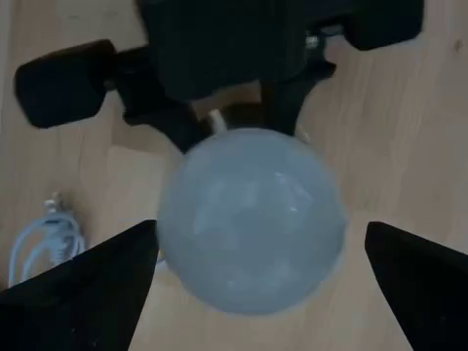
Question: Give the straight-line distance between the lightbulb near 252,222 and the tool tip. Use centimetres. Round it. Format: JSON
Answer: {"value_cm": 2}

